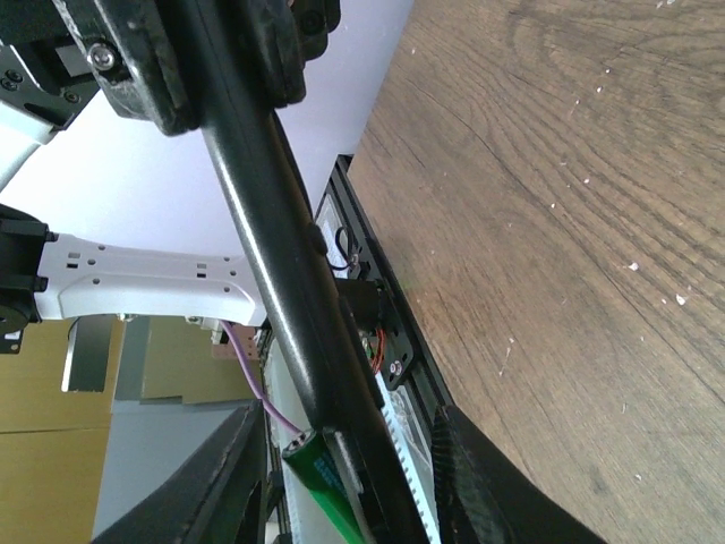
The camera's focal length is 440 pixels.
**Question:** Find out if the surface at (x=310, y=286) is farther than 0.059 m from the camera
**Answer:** yes

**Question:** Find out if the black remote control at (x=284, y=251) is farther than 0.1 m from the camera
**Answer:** no

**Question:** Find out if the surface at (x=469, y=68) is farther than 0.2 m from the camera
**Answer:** yes

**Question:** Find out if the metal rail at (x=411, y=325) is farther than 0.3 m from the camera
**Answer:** yes

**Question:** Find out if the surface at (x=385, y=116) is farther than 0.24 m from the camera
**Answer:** yes

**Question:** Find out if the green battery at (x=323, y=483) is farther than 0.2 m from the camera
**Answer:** no

